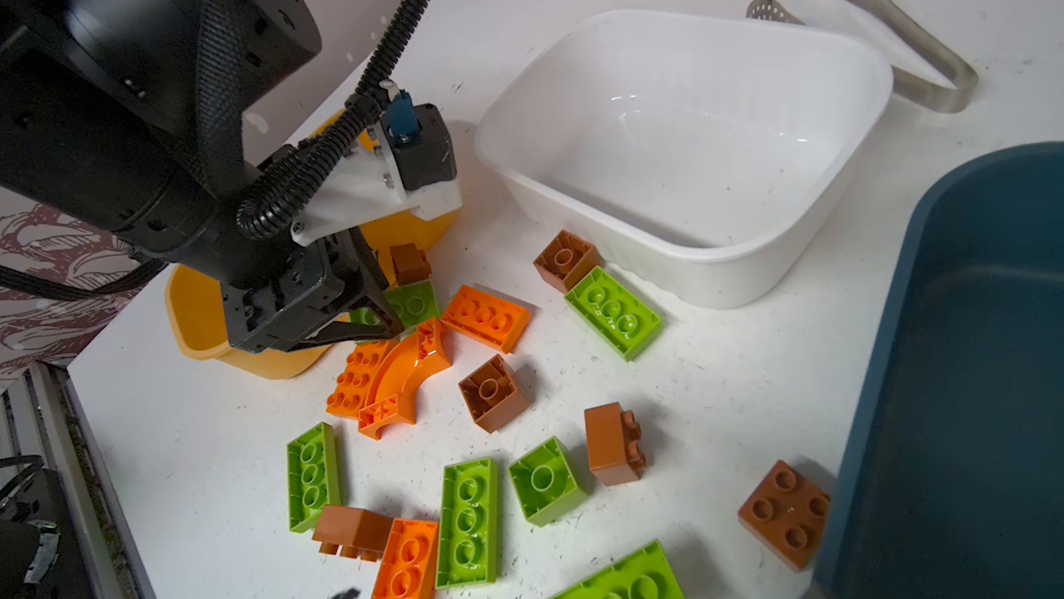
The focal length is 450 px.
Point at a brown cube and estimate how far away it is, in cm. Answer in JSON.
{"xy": [786, 508], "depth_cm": 19.7}
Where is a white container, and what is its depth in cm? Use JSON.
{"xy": [675, 134], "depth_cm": 35.0}
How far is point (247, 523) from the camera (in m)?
0.323
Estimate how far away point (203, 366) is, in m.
0.426
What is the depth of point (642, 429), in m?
0.256
